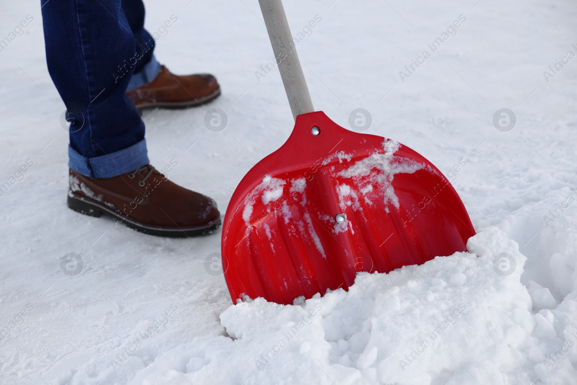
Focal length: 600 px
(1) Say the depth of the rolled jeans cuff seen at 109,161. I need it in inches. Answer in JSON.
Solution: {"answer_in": 43.4}
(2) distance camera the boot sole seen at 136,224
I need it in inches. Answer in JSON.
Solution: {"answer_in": 44.5}
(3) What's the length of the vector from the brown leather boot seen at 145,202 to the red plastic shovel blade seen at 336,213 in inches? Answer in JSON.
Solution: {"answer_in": 14.9}
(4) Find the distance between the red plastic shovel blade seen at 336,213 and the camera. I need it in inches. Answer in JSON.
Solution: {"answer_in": 37.8}
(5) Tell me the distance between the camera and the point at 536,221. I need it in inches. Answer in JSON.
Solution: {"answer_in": 39.1}
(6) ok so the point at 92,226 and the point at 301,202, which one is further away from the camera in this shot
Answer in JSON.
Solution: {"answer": "point at 92,226"}
